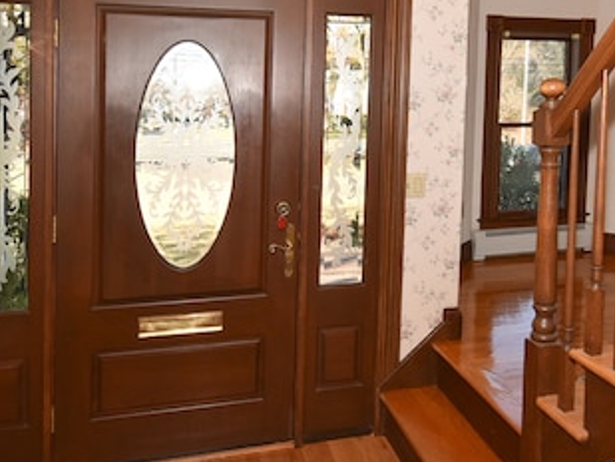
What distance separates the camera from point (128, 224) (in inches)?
134

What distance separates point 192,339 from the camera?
354 centimetres

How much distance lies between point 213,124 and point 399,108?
83 centimetres

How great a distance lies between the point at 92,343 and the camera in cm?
343

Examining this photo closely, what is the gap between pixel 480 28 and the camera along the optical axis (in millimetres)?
5582

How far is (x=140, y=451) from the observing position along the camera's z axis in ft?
11.6

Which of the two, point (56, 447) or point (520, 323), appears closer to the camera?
point (56, 447)

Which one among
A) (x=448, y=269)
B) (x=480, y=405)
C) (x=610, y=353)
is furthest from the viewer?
(x=448, y=269)

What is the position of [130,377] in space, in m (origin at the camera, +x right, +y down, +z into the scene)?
(-0.77, 0.64, 3.49)

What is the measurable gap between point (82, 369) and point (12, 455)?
17.5 inches

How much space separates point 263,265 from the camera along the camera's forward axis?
356 cm

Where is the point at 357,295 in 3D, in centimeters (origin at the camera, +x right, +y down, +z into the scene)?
(24, 31, 369)

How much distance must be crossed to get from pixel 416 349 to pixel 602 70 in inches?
76.8

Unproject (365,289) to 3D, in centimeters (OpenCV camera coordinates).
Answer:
(28, 28, 369)

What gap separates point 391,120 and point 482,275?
213 cm

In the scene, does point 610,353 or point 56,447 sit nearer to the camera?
point 610,353

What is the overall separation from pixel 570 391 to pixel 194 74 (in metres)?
2.05

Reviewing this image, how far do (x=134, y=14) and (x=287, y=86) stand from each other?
687 mm

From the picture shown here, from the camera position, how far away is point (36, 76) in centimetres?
326

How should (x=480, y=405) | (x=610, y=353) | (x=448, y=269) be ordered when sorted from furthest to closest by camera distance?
1. (x=448, y=269)
2. (x=480, y=405)
3. (x=610, y=353)

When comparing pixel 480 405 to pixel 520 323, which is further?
pixel 520 323

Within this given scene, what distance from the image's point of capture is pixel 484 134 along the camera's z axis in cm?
567

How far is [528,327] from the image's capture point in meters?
3.98
